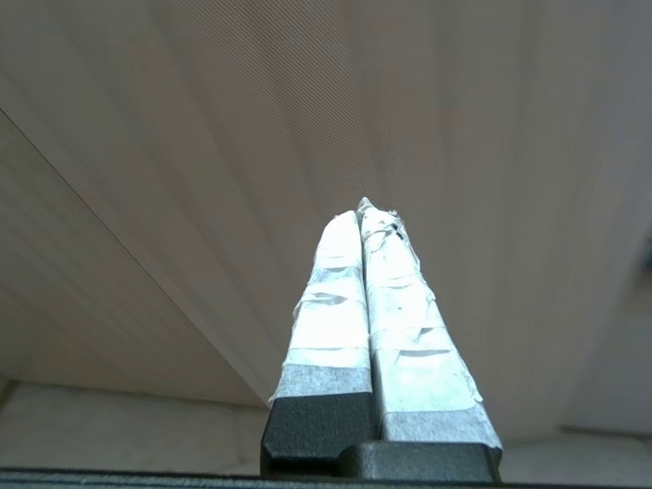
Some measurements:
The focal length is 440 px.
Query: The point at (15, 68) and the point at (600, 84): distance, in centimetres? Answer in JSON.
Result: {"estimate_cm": 42.5}
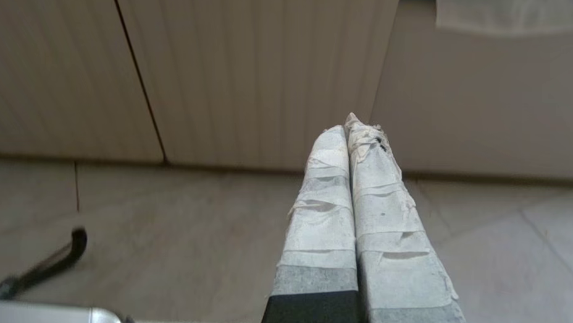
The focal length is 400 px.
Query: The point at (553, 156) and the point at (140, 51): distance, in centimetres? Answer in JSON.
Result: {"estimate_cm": 84.9}
